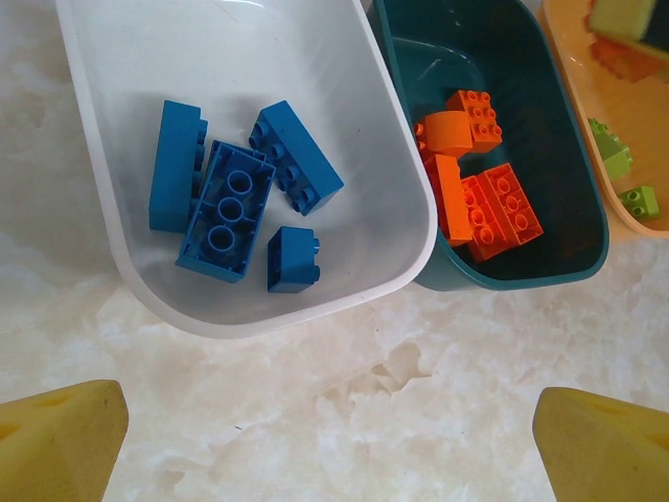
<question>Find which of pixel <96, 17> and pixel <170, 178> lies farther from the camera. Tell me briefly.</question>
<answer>Pixel <96, 17>.</answer>
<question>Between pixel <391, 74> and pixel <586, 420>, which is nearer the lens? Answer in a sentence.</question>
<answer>The closer one is pixel <586, 420>.</answer>
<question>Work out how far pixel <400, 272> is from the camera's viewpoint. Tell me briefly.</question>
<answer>About 21.4 cm.</answer>
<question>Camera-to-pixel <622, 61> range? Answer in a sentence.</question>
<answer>Pixel <622, 61> sits about 22.5 cm away.</answer>
